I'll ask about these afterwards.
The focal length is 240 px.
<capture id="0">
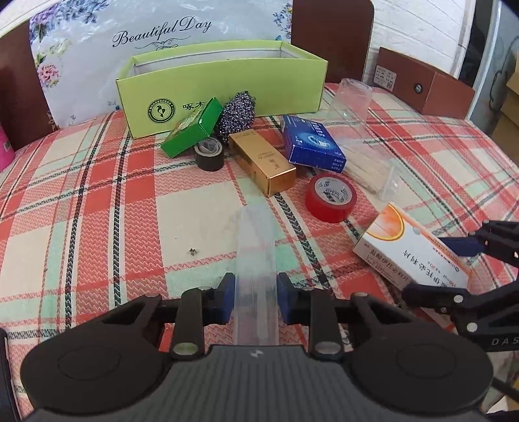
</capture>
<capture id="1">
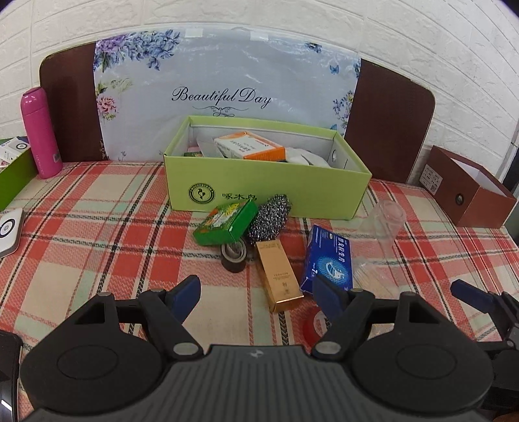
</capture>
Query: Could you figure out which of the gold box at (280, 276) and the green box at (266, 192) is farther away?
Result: The green box lies farther out.
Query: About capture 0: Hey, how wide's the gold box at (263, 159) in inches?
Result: Around 1.5 in across.
